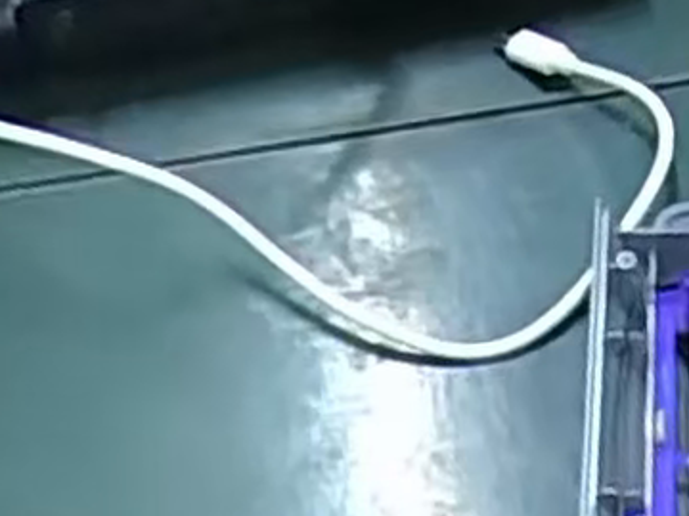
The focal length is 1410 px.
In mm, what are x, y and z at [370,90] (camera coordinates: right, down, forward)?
(8, -48, 408)

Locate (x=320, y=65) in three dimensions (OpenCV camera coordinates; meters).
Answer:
(-0.007, -0.056, 0.413)

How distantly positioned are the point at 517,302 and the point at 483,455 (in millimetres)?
44

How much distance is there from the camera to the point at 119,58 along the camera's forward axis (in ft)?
1.341

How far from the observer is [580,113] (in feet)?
1.283

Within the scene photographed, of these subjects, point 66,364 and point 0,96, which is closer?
point 66,364

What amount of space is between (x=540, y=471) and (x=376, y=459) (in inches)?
1.53

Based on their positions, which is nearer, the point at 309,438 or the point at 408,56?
the point at 309,438

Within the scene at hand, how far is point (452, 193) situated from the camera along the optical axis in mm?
378

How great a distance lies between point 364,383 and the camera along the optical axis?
0.348m

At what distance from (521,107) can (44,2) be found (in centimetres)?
13.3

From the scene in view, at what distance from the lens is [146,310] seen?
0.376 metres

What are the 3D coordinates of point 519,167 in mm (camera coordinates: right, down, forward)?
(48, -25, 380)

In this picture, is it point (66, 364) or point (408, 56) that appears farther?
point (408, 56)

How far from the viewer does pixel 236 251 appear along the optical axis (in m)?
0.372

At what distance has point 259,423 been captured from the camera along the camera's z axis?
1.142 ft

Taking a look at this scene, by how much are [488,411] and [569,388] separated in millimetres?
20

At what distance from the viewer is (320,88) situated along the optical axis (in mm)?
408

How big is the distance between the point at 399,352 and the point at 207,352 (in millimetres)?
50

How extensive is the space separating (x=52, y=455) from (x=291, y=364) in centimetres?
6.1

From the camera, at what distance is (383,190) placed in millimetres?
382
